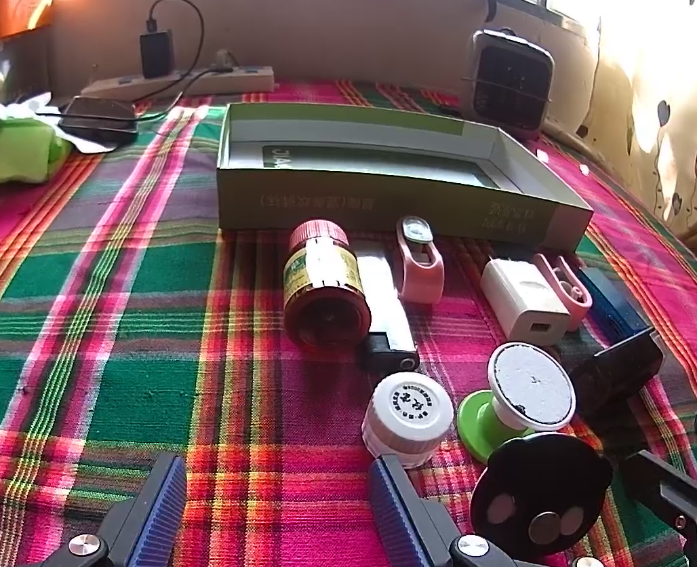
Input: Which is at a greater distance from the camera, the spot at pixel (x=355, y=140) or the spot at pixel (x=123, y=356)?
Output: spot at pixel (x=355, y=140)
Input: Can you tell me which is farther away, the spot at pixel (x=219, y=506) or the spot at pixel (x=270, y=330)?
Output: spot at pixel (x=270, y=330)
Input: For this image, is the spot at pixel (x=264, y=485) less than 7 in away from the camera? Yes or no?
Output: yes
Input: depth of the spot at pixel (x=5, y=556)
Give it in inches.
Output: 2.9
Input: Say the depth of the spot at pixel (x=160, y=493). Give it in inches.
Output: 3.2
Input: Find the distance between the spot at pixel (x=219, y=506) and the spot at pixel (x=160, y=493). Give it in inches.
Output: 1.1
